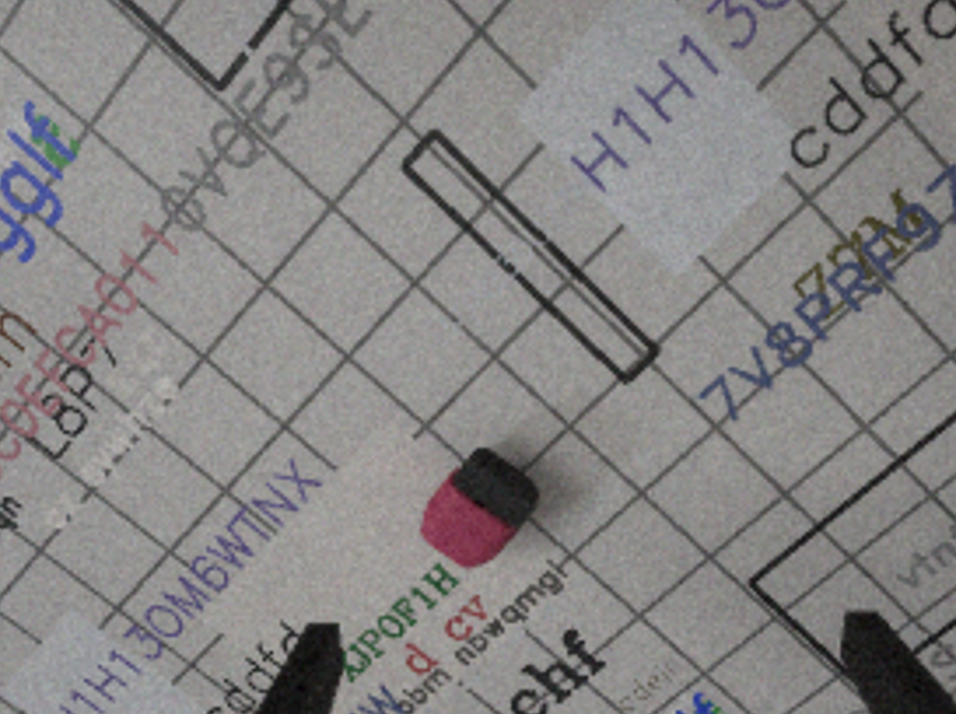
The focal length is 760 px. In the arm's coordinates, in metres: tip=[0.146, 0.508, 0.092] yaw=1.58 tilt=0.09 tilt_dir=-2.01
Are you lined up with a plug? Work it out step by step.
Plug: pixel (478, 509)
Where the gripper would land: (596, 493)
Error right in the picture ≈ -0.030 m
Error up in the picture ≈ 0.002 m
Picture right, in the arm's axes = (cos(yaw), sin(yaw)) = (cos(1.58), sin(1.58)) = (-0.009, 1.000)
Picture up, in the arm's axes = (-sin(yaw), cos(yaw)) = (-1.000, -0.009)
Move = error right × picture right + error up × picture up = -0.030 × (-0.009, 1.000) + 0.002 × (-1.000, -0.009) = (-0.002, -0.030) m
Target = tip + move = (0.146, 0.508) + (-0.002, -0.030) = (0.144, 0.478) m
Distance to move = √((-0.002)² + (-0.030)²) = 0.030 m
Lined up (within 0.02 m)? 0.030 ≥ 0.02, so no
